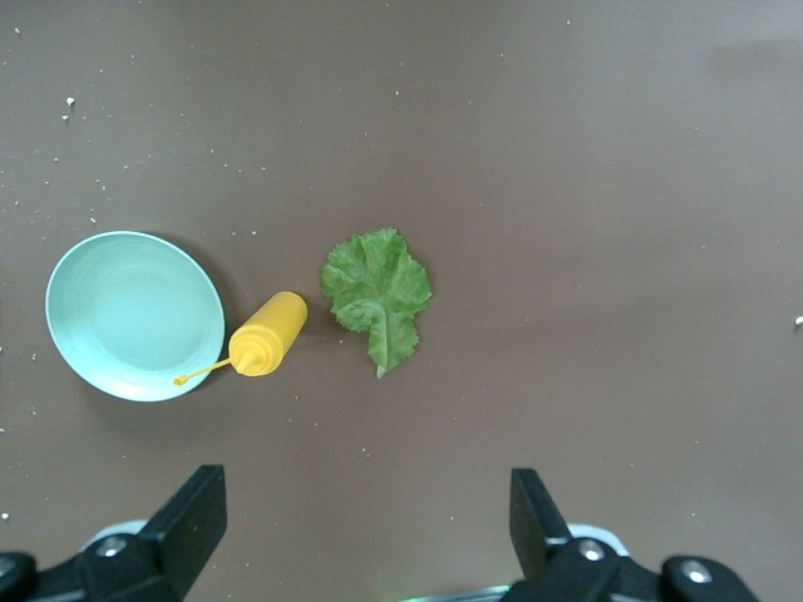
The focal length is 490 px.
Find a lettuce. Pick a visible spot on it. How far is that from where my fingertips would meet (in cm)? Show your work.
Where the fingertips would meet: pixel (372, 479), depth ≈ 16.4 cm
Lettuce: pixel (377, 292), depth ≈ 54.8 cm
Forward = object depth - fingertip depth = 54.8 - 16.4 = 38.4 cm
Right of the fingertips ≈ -2.1 cm
Down from the fingertips ≈ -7.1 cm
Total distance = sqrt(forward^2 + right^2 + down^2) = sqrt(38.4^2 + (-2.1)^2 + (-7.1)^2) = 39.1 cm
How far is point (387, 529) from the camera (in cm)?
64.1
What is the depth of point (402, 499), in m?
0.629
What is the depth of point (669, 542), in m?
0.649
